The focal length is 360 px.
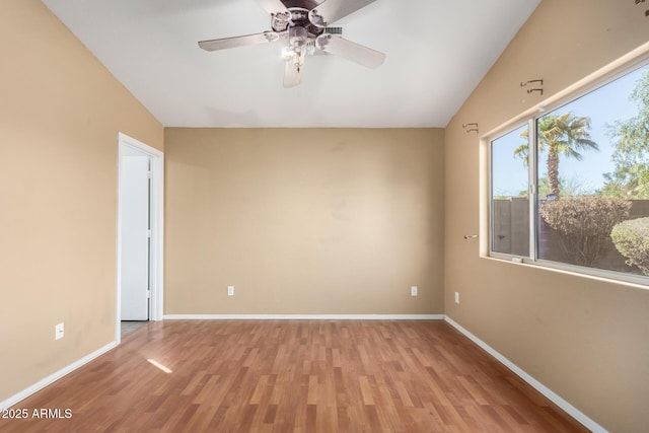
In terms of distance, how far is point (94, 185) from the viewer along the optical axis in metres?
3.19

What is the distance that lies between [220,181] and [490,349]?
136 inches

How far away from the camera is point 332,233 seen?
4480mm

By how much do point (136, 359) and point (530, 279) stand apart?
3.25 metres

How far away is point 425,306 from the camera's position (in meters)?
4.46

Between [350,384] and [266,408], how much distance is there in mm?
634

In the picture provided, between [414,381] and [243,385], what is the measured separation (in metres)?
1.22

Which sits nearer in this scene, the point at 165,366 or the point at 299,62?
the point at 299,62

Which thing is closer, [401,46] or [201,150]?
[401,46]

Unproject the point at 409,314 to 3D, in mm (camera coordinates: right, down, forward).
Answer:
(1044, 1213, 4461)

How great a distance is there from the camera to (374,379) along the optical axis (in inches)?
104

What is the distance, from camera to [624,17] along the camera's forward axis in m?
1.85

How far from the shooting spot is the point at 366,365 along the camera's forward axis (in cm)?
294

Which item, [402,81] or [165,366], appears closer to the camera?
[165,366]

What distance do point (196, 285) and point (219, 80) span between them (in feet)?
7.95

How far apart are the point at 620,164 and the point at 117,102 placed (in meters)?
4.00

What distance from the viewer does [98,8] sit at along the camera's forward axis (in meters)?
2.64

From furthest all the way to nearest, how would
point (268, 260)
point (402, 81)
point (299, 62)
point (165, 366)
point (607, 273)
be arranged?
point (268, 260)
point (402, 81)
point (165, 366)
point (299, 62)
point (607, 273)

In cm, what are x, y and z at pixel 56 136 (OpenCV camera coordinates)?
(-202, -60, 272)

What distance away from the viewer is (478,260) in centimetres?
357

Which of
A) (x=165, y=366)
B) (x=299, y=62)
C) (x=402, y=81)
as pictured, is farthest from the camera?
(x=402, y=81)

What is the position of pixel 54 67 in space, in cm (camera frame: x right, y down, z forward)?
(-201, -111, 270)

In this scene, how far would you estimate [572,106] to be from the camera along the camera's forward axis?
7.77 ft
